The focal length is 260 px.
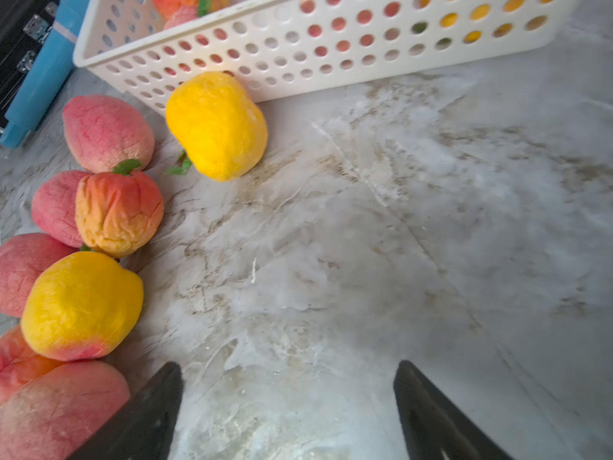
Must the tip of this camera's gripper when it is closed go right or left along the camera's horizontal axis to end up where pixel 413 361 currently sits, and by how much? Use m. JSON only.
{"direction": "right", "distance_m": 0.066}

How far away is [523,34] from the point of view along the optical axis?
0.157 m

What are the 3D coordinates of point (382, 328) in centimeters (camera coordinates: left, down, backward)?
(-4.5, 5.5, -15.9)

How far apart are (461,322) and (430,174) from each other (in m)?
0.084

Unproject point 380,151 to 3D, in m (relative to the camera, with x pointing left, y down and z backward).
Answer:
(-0.051, -0.051, -0.184)

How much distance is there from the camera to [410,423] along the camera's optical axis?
88 millimetres

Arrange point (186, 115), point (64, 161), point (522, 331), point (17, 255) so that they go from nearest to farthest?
1. point (522, 331)
2. point (186, 115)
3. point (17, 255)
4. point (64, 161)

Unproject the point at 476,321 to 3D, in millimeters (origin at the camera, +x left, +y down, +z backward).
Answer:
(-91, 46, -147)

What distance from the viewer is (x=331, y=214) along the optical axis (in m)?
0.185

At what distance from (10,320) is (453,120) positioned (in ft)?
1.552

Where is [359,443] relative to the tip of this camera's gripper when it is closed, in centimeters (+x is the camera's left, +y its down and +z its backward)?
(-3.6, 6.3, -5.4)

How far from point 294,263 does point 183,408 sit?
0.426 feet

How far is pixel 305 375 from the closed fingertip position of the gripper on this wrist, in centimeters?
8.0

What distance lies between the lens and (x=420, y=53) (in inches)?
6.74

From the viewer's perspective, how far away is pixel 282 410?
165 mm

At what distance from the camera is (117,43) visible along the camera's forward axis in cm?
21.2

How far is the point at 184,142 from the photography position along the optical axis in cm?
17.0

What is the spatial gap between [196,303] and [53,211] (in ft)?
0.443

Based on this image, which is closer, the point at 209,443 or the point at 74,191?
the point at 209,443

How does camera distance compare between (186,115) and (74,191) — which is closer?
(186,115)

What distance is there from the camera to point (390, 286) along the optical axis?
0.163m

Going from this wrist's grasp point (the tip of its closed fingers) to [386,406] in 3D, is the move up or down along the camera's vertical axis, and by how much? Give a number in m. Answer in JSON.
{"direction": "down", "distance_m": 0.043}

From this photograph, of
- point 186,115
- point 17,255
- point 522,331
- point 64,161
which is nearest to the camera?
point 522,331

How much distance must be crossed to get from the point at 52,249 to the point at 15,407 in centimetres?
11.4

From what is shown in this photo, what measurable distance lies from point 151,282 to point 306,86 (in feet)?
0.669

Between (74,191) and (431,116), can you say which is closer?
(431,116)

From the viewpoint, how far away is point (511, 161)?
0.159 meters
